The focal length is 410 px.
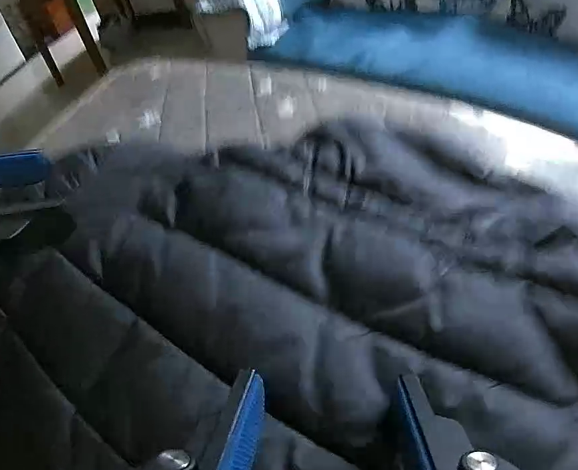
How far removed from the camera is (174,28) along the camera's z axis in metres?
2.617

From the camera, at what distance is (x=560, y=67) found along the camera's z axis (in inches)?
38.02

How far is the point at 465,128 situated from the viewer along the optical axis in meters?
0.280

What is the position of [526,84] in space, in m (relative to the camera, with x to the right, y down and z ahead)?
(0.631, -0.428, 0.931)

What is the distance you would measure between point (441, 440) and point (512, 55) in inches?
50.74

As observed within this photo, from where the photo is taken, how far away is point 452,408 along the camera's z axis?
0.134 m

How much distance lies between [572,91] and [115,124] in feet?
3.618

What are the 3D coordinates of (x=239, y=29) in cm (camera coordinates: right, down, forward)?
(-18.0, -70.1, 127.3)

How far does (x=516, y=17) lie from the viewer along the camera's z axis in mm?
1176

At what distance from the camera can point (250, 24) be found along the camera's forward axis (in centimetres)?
123.6

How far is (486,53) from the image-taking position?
3.457 feet

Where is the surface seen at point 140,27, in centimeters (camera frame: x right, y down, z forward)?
(-119.0, -165.0, 281.3)

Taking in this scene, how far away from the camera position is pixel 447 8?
131.4 cm

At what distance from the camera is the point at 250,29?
1.246 meters
